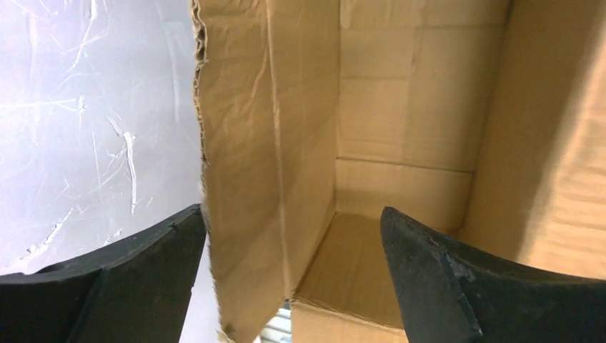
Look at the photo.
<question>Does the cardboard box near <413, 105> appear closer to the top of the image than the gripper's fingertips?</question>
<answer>Yes.</answer>
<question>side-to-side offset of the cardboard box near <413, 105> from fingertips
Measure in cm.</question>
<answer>10.4 centimeters to the right.</answer>
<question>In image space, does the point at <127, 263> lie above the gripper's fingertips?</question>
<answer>No.</answer>
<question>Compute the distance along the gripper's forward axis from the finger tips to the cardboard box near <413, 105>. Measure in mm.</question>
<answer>~137 millimeters.</answer>
